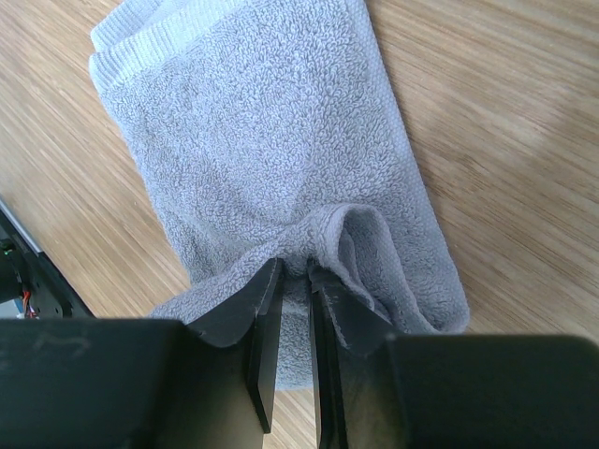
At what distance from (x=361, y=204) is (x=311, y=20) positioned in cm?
6.6

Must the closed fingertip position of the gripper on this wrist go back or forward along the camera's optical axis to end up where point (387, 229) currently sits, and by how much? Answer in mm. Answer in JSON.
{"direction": "back", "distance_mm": 22}

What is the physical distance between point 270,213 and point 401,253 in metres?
0.06

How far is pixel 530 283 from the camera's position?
0.374 feet

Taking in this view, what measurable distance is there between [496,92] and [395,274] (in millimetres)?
65

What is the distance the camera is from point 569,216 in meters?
0.10

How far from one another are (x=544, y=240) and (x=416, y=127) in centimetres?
5.2

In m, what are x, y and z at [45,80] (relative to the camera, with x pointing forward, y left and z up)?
(0.271, 0.191, 0.107)

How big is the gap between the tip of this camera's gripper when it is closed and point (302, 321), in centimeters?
2.4

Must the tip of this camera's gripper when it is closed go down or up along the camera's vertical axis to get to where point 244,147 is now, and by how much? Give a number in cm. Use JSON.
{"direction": "up", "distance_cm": 5.0}

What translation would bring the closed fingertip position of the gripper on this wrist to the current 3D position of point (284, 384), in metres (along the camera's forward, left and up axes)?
(0.016, 0.005, -0.055)

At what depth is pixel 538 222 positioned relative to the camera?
10.8 cm

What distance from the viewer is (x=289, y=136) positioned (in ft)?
0.46

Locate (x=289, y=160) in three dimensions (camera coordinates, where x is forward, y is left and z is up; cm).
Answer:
(14.3, 0.4, 2.5)

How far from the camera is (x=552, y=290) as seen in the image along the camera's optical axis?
0.364ft

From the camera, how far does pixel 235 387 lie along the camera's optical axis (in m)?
0.05

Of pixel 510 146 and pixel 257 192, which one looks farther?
pixel 257 192

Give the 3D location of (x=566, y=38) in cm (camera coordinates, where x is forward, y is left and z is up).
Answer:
(9.4, -6.9, 4.8)

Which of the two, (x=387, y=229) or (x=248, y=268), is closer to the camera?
(x=387, y=229)

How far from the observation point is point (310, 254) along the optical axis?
5.35 inches

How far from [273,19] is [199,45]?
0.124 ft

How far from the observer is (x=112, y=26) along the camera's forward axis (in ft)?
0.58

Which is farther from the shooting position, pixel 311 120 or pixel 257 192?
pixel 257 192

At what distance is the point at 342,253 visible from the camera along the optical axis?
0.13m

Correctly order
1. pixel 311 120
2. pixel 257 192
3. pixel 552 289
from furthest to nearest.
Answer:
pixel 257 192
pixel 311 120
pixel 552 289

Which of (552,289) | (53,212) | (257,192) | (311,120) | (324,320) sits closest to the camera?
(324,320)

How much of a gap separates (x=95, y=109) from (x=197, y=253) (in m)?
0.13
